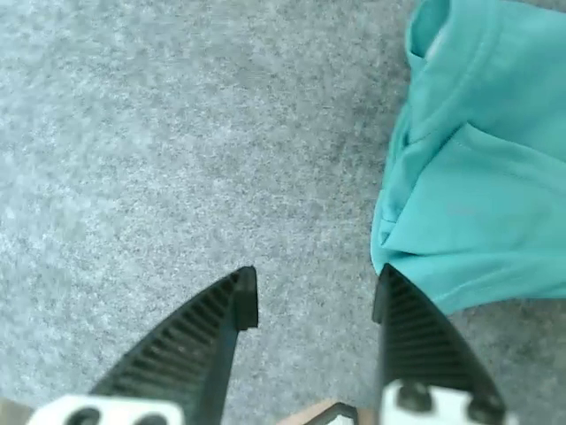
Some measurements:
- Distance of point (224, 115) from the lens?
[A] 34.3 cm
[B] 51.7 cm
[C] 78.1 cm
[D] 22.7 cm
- D
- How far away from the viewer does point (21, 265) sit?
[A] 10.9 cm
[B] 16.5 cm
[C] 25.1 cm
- C
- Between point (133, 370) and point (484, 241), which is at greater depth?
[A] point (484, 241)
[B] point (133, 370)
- A
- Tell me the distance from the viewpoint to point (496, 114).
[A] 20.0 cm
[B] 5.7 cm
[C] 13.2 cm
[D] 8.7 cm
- A
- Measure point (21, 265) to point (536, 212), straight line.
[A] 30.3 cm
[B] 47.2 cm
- A
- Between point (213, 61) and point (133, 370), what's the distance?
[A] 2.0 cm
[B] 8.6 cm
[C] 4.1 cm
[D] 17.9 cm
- D
